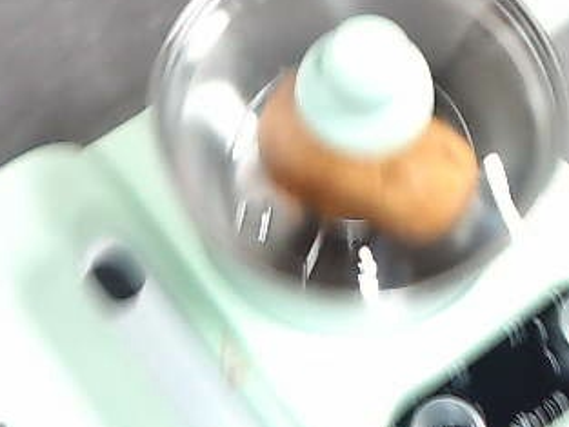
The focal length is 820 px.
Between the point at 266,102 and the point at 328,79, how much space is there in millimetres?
47

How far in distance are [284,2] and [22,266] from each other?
0.514 ft

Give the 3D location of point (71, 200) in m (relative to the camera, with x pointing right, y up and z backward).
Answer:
(-0.093, 0.005, -0.366)

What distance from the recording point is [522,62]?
31.3 cm

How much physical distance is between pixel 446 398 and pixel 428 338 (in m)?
0.03

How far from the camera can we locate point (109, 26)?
1.619ft

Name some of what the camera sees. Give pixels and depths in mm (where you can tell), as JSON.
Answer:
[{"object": "potato", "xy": [406, 188], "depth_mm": 316}, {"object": "clear glass lid", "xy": [253, 53]}, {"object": "steamer", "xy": [524, 69], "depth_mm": 312}]

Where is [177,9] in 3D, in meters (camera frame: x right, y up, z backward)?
(-0.063, 0.120, -0.496)

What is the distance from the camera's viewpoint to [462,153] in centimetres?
32.5

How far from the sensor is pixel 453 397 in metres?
0.36

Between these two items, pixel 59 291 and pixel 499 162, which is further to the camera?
pixel 59 291

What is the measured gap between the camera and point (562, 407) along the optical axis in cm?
36.3

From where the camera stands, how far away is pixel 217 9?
1.047 feet

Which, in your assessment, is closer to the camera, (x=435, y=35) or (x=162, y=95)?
(x=162, y=95)

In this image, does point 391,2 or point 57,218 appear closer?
point 391,2

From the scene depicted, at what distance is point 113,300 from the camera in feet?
1.02

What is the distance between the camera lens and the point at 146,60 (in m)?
0.49

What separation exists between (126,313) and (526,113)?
169 mm
